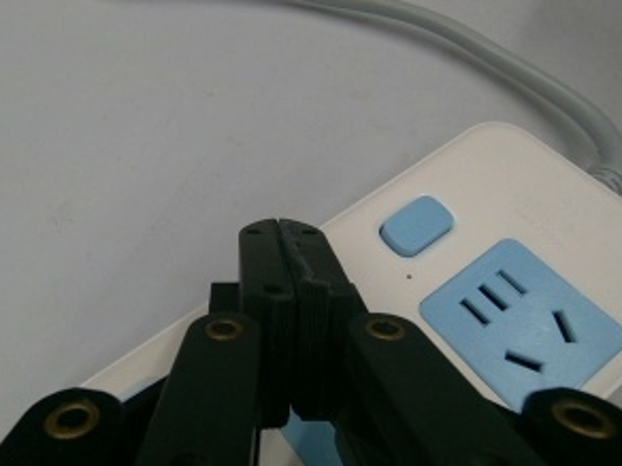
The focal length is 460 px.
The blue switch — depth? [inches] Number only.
4.5
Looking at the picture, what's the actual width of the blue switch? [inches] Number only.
0.4
